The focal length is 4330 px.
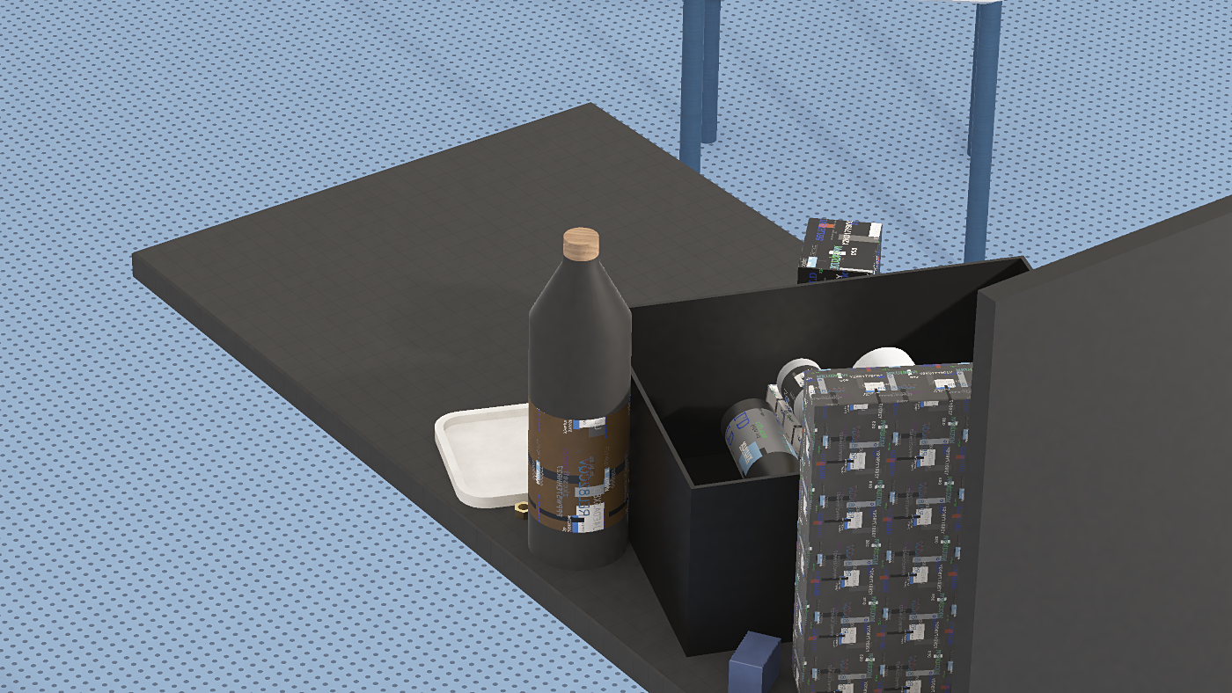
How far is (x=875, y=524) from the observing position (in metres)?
3.521

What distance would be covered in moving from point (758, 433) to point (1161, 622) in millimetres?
528

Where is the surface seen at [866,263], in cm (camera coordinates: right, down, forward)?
(22.6, -7.5, 390.8)

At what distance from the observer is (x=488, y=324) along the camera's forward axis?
4.131 meters

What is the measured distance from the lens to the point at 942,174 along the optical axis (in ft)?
19.738

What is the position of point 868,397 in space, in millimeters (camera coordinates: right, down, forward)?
(202, 41, 3467)

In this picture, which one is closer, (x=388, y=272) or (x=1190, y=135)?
(x=388, y=272)

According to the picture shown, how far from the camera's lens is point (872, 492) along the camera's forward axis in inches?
137.97

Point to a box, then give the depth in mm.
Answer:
[880, 528], 3523 mm

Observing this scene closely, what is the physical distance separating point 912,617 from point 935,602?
23 mm

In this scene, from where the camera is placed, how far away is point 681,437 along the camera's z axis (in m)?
3.915

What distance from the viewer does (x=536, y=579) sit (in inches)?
148.47

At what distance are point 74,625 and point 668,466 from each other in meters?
1.578

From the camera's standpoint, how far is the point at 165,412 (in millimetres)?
5456

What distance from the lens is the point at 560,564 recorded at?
3.776 metres

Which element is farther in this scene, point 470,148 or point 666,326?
point 470,148

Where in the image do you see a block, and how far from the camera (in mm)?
[754, 664], 3596 mm

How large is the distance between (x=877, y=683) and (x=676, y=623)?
0.628 feet

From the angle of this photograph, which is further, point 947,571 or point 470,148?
point 470,148
